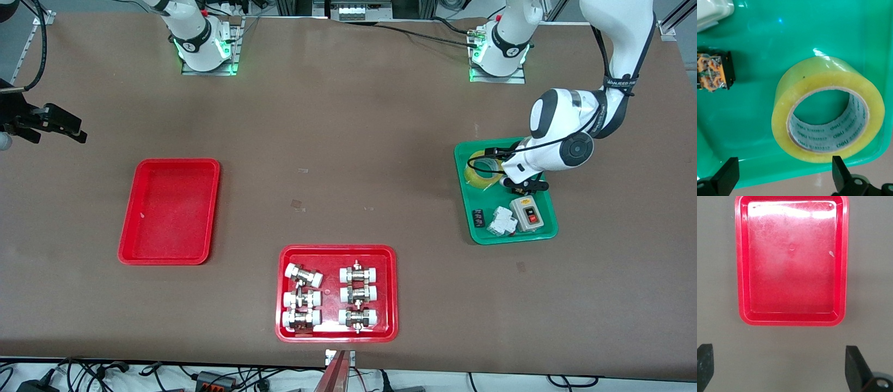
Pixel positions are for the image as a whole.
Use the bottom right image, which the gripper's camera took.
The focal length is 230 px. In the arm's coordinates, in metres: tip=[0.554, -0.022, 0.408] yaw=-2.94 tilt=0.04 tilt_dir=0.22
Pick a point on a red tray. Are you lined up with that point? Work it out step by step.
Red tray: at (792, 257)
Spot straight below the gripper: (797, 273)
Offset right in the image ≈ -0.013 m
Offset up in the image ≈ 0.041 m
Image right, in the arm's axes = (cos(yaw), sin(yaw)) = (cos(-2.94), sin(-2.94)) = (-0.980, -0.200)
Image up, in the arm's axes = (-sin(yaw), cos(yaw)) = (0.200, -0.980)
Move = offset right × image right + offset up × image up = -0.013 × (-0.980, -0.200) + 0.041 × (0.200, -0.980) = (0.021, -0.038) m
Target = tip + move = (0.554, -0.022) + (0.021, -0.038) = (0.575, -0.060) m
Length of the move = √(0.021² + (-0.038)²) = 0.043 m
Lined up (within 0.02 m)? 0.043 ≥ 0.02, so no
